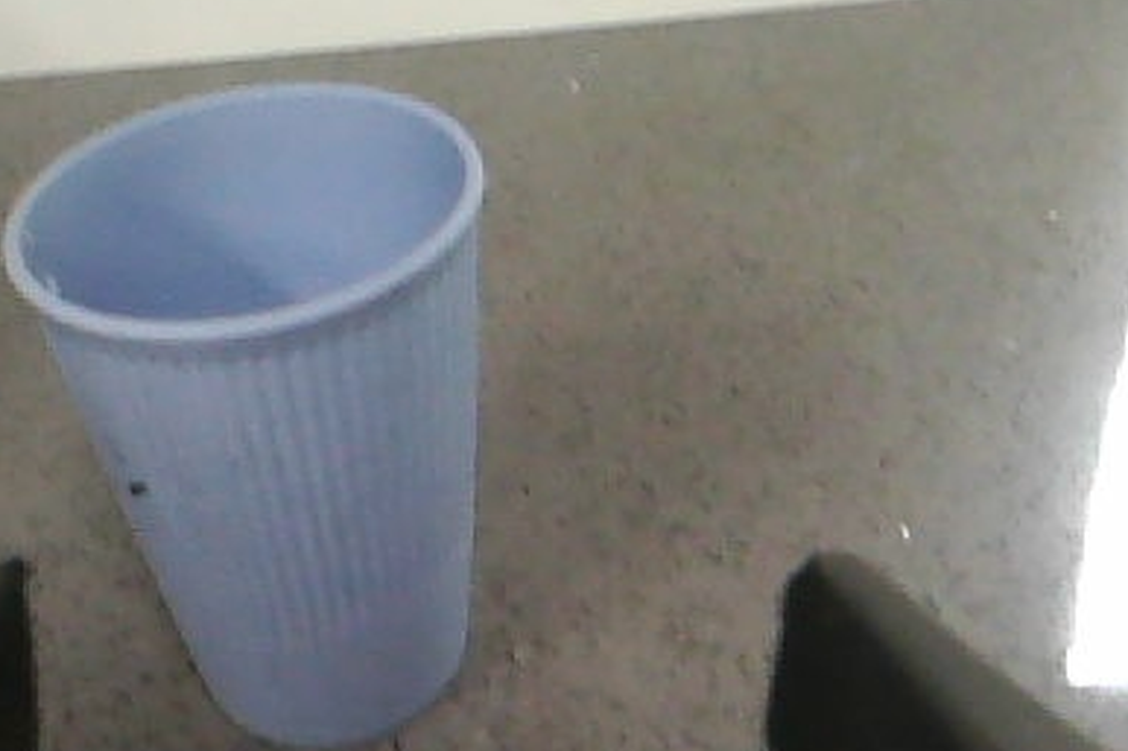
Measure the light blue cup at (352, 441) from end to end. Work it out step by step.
Real span ≈ 12.3 cm
Edges: (189, 101), (458, 662)
Span in the image = √((458 − 189)² + (662 − 101)²) = 622 px
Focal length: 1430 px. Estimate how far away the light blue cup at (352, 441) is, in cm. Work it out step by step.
Distance from the camera = focal length × real span ÷ span in the image = 1430 × 12.3 ÷ 622 = 28.3 cm
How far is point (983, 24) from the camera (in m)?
0.50
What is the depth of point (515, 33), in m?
0.55
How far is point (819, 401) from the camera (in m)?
0.35
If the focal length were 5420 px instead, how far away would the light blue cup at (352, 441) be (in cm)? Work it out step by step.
Distance from the camera = focal length × real span ÷ span in the image = 5420 × 12.3 ÷ 622 = 107.2 cm
